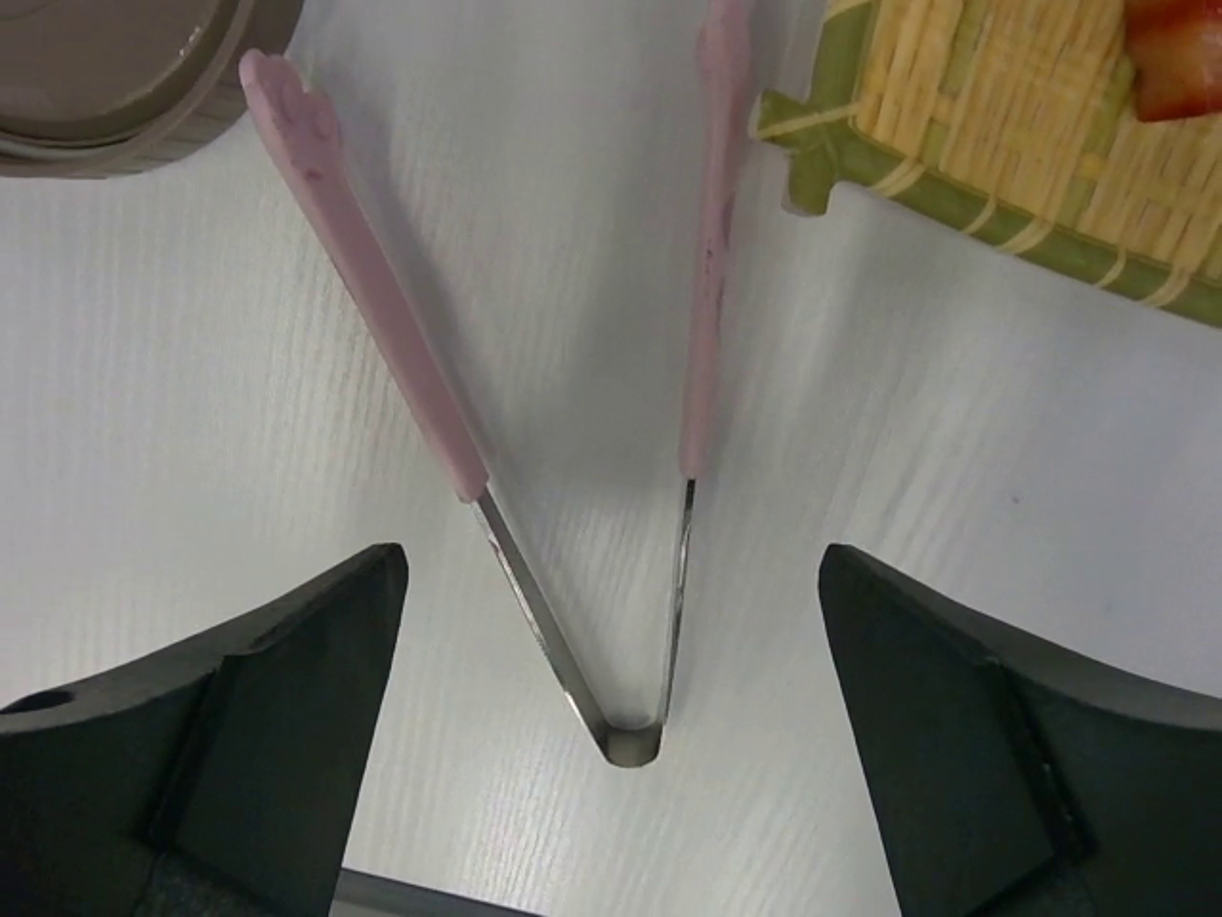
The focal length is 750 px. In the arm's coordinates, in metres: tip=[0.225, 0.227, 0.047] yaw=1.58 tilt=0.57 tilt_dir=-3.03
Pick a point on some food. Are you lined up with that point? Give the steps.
Food: at (1173, 37)
Going straight down, the gripper lands at: (621, 501)
Offset right in the picture ≈ 0.099 m
Offset up in the picture ≈ 0.095 m
Picture right, in the arm's axes = (cos(yaw), sin(yaw)) = (cos(1.58), sin(1.58)) = (-0.009, 1.000)
Picture up, in the arm's axes = (-sin(yaw), cos(yaw)) = (-1.000, -0.009)
Move = offset right * picture right + offset up * picture up = 0.099 * (-0.009, 1.000) + 0.095 * (-1.000, -0.009) = (-0.096, 0.098) m
Target = tip + move = (0.225, 0.227) + (-0.096, 0.098) = (0.129, 0.325) m
Distance to move = sqrt((-0.096)^2 + 0.098^2) = 0.137 m
Lined up (within 0.02 m)? 0.137 >= 0.02, so no
